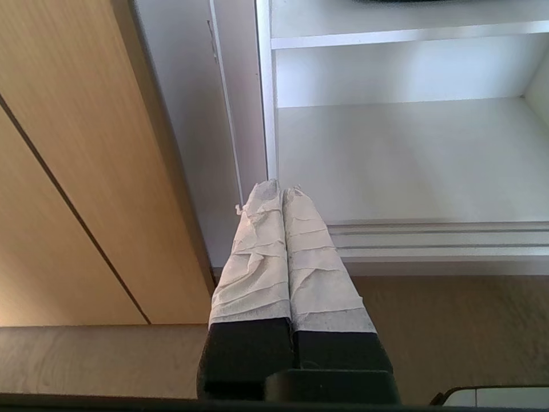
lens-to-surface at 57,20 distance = 326 millimetres
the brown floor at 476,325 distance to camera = 827 millimetres
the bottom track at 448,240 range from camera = 898 millimetres
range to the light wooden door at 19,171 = 451 millimetres
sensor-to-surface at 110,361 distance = 769 millimetres
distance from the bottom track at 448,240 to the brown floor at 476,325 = 191 millimetres
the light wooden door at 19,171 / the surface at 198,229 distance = 270 millimetres
